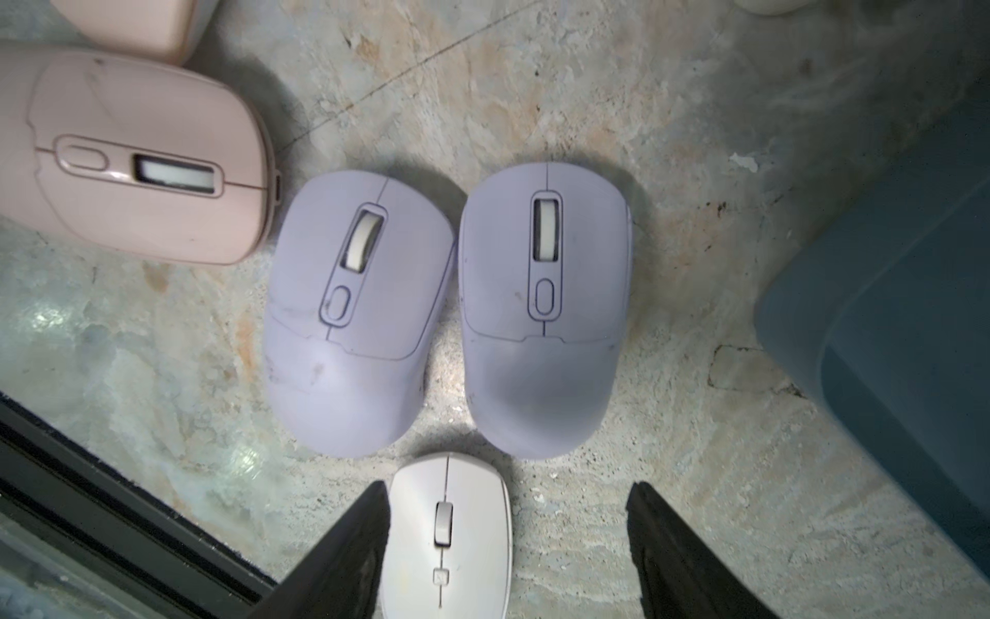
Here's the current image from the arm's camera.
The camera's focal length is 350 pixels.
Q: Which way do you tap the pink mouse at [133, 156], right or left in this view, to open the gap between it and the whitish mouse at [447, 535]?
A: left
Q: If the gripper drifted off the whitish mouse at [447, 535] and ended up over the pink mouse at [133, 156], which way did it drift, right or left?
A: left
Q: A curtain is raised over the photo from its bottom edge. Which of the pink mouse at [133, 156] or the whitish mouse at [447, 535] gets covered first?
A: the whitish mouse
